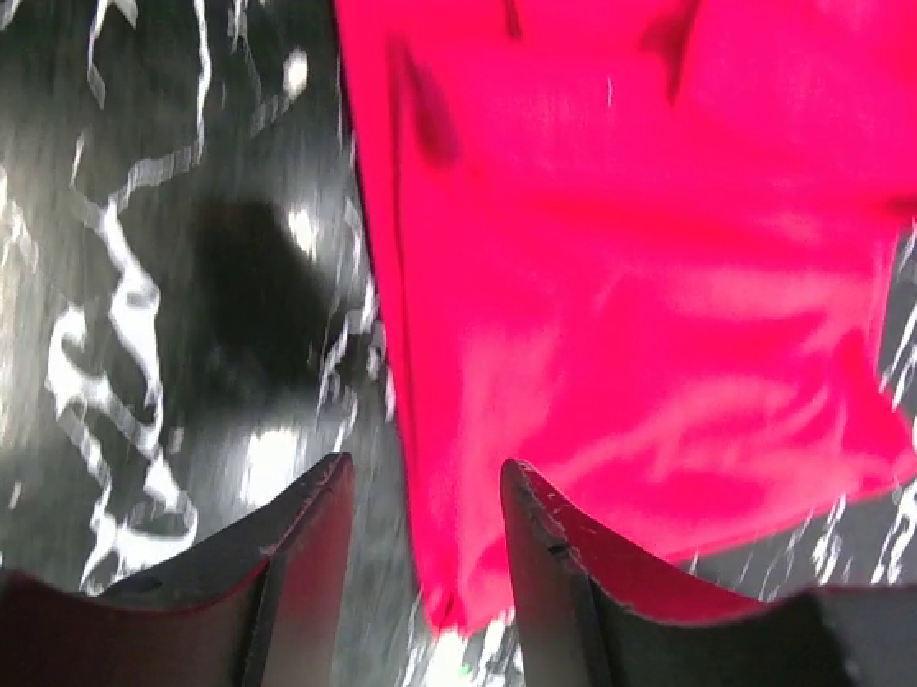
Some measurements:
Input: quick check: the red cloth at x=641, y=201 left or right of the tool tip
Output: Right.
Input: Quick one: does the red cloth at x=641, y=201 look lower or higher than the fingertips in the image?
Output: Higher.
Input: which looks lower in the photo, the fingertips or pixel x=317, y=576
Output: Pixel x=317, y=576.
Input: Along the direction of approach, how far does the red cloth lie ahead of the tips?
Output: Approx. 7.3 cm.
